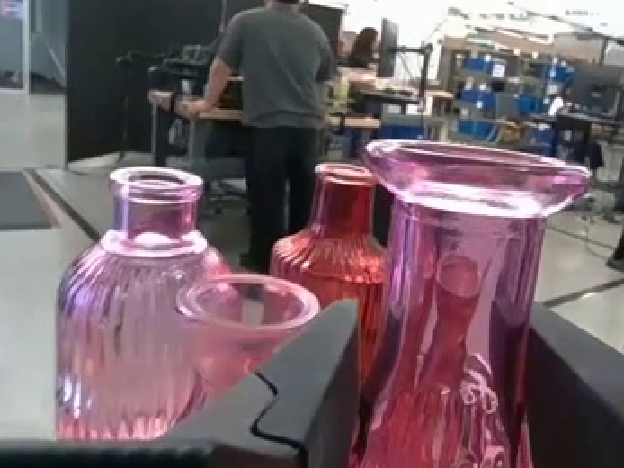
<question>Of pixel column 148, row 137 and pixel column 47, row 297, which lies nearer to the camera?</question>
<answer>pixel column 47, row 297</answer>
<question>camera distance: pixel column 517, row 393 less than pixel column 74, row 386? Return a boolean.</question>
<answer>True</answer>
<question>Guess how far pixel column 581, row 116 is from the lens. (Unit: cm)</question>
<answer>493</answer>
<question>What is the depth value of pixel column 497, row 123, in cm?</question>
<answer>548</answer>
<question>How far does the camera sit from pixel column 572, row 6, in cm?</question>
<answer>509</answer>
